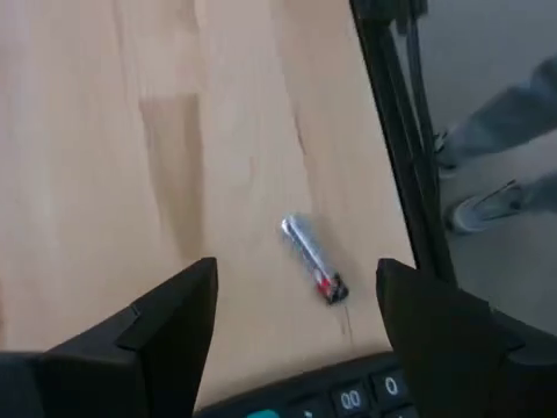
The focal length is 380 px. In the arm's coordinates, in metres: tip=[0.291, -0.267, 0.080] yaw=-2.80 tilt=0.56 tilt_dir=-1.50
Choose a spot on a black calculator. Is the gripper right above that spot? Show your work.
Black calculator: at (360, 400)
Where the gripper would land: (261, 280)
Offset right in the image ~ 0.047 m
Offset up in the image ~ -0.058 m
Image right, in the arm's axes = (cos(yaw), sin(yaw)) = (cos(-2.80), sin(-2.80)) = (-0.942, -0.335)
Image up, in the arm's axes = (-sin(yaw), cos(yaw)) = (0.335, -0.942)
Move = offset right * image right + offset up * image up = 0.047 * (-0.942, -0.335) + (-0.058) * (0.335, -0.942) = (-0.064, 0.039) m
New position = tip + move = (0.291, -0.267) + (-0.064, 0.039) = (0.227, -0.228) m
Distance to move = sqrt((-0.064)**2 + 0.039**2) = 0.075 m
Lined up (within 0.02 m)? 0.075 >= 0.02, so no
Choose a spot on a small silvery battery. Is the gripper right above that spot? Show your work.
Small silvery battery: at (313, 258)
Where the gripper would land: (261, 280)
Offset right in the image ~ 0.027 m
Offset up in the image ~ 0.011 m
Image right, in the arm's axes = (cos(yaw), sin(yaw)) = (cos(-2.80), sin(-2.80)) = (-0.942, -0.335)
Image up, in the arm's axes = (-sin(yaw), cos(yaw)) = (0.335, -0.942)
Move = offset right * image right + offset up * image up = 0.027 * (-0.942, -0.335) + 0.011 * (0.335, -0.942) = (-0.022, -0.019) m
New position = tip + move = (0.291, -0.267) + (-0.022, -0.019) = (0.269, -0.286) m
Distance to move = sqrt((-0.022)**2 + (-0.019)**2) = 0.029 m
Lined up (within 0.02 m)? 0.029 >= 0.02, so no
